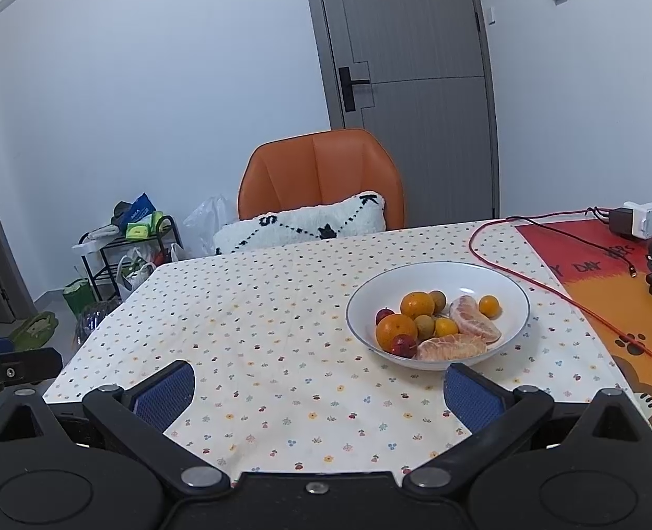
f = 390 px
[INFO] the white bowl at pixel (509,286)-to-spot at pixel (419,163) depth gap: 1.6 meters
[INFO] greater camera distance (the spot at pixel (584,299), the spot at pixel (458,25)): the spot at pixel (458,25)
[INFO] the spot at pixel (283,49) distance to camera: 1.8 meters
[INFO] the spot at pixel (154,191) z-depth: 2.2 meters
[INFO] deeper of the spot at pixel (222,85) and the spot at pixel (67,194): the spot at pixel (67,194)
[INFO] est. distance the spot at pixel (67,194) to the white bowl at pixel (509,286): 2.7 meters
